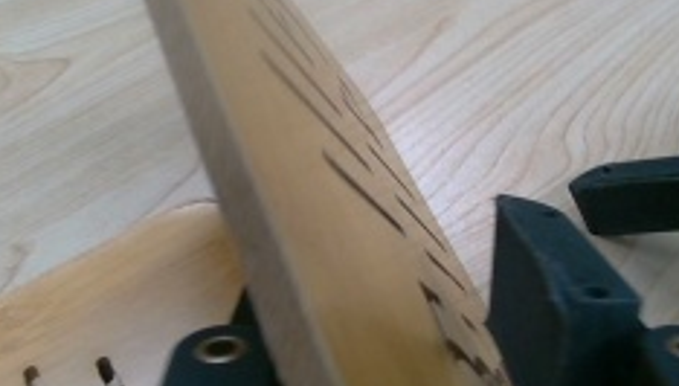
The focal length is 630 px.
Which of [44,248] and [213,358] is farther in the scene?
[44,248]

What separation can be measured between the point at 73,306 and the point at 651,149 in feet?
0.65

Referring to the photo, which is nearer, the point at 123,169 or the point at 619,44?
the point at 123,169

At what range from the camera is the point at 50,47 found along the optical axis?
0.23m

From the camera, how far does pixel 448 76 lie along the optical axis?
0.24 m

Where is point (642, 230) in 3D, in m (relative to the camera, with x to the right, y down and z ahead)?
(0.092, 0.012, 0.187)

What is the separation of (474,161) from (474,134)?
12mm

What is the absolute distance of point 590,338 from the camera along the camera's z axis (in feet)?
0.24

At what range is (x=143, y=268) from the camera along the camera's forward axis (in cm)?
17.4

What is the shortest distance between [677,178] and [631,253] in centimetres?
3.6

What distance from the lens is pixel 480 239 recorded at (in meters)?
0.20

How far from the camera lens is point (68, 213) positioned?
190 millimetres

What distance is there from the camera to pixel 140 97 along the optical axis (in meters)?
0.22

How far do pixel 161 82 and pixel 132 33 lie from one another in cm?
2.8

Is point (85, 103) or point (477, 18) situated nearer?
point (85, 103)

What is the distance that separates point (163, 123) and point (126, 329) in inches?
3.02

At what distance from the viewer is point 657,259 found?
7.78 inches

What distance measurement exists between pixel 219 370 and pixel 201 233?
11.3 centimetres

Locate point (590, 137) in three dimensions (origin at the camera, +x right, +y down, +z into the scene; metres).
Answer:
(0.091, -0.020, 0.226)

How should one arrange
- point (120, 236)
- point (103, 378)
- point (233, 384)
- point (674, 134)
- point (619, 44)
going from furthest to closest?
point (619, 44), point (674, 134), point (120, 236), point (103, 378), point (233, 384)

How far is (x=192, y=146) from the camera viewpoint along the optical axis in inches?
8.20

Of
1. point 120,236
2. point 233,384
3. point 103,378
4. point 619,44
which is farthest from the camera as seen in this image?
point 619,44

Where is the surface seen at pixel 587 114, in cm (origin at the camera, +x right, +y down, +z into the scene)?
(9.2, -2.9, 23.3)
